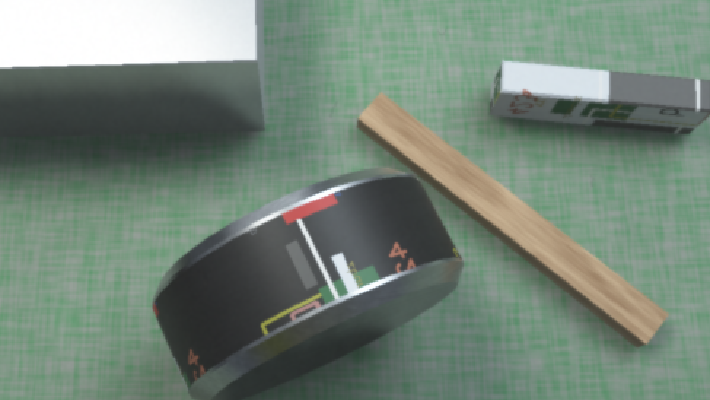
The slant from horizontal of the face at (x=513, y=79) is 0 degrees.
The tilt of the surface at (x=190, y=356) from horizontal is 62 degrees.
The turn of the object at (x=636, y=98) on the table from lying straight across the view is 5 degrees.
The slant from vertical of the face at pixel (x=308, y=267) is 88 degrees.
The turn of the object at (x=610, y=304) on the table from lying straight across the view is 40 degrees.
